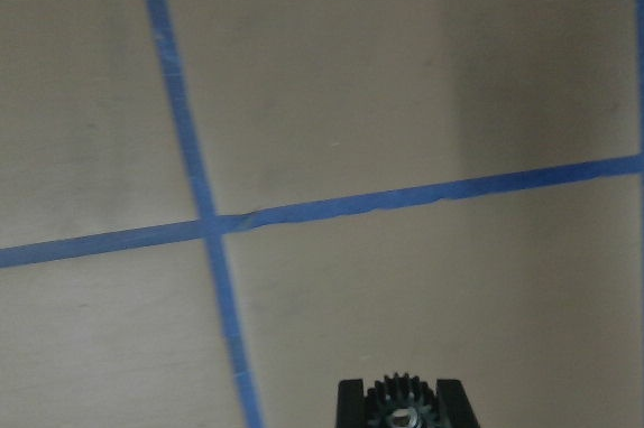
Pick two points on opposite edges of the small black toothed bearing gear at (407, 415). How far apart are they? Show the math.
Actual span ≈ 1.8 cm
Edges: (367, 418), (436, 413)
Span in the image = √((436 - 367)² + (418 - 413)²) = 69 px
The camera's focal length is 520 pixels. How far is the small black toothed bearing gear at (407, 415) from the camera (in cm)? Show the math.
Distance from the camera = focal length × actual span / span in the image = 520 × 1.8 / 69 = 13.6 cm
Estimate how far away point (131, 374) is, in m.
0.28
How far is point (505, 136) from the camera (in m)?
0.27
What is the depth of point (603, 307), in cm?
30.0
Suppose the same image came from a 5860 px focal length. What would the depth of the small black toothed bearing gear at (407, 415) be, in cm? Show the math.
Distance from the camera = focal length × actual span / span in the image = 5860 × 1.8 / 69 = 152.9 cm
